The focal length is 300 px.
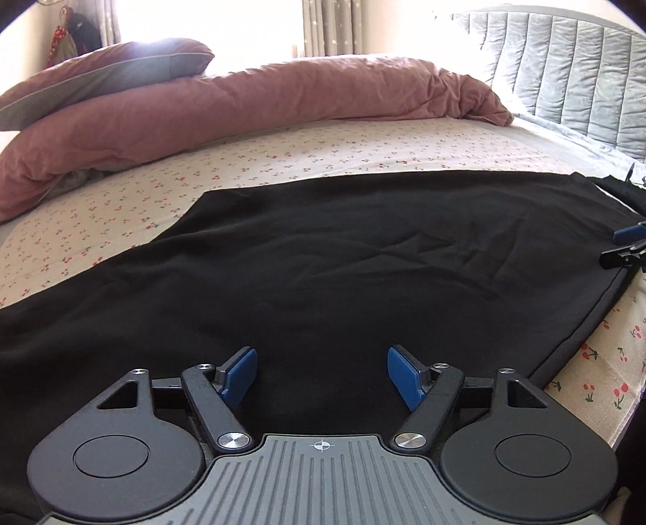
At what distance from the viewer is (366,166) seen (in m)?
0.399

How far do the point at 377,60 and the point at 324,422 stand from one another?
37.60 inches

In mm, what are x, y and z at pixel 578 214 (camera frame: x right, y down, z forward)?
(337, -85, 287)

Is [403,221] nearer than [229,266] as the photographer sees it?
No

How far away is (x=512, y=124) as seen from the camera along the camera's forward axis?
0.879 meters

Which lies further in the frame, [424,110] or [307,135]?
[424,110]

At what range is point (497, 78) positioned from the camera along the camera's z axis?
3.417ft

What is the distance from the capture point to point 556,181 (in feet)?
1.243

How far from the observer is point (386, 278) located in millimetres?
202

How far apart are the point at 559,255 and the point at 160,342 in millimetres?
332

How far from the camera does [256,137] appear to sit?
23.23 inches

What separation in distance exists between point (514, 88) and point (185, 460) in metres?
1.588

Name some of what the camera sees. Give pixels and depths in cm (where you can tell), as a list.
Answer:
- pillow (104, 76): 43.2 cm
- grey padded headboard (565, 73)
- rolled pink duvet (263, 101): 55.9 cm
- cherry-print sheet (282, 158): 45.8 cm

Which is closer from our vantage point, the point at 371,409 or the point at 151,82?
the point at 371,409

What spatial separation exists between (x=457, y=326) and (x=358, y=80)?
72.6 cm

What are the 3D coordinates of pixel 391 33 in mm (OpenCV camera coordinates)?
(532, -1942, 1764)

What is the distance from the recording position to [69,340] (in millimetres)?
146

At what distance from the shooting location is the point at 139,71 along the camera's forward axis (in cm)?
47.1
